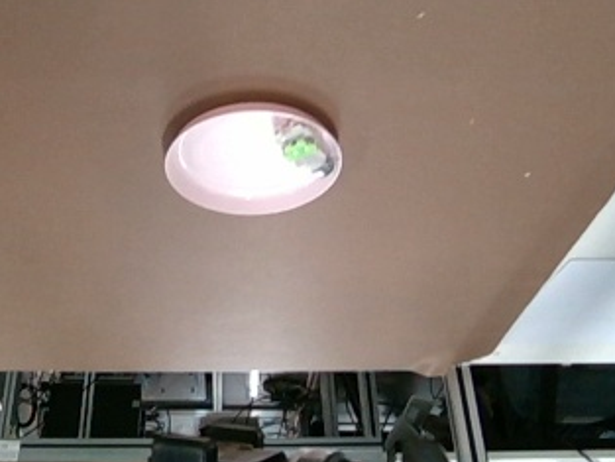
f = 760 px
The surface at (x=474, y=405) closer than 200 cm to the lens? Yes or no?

Yes.

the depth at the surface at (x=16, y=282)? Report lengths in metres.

Approximately 1.019 m.

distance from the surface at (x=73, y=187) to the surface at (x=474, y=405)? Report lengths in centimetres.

The distance is about 81.9 cm.

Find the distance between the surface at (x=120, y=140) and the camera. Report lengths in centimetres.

Close to 76.4 cm.

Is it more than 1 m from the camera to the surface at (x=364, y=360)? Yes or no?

Yes.

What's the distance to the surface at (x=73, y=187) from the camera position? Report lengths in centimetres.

It's about 82.9 cm away.

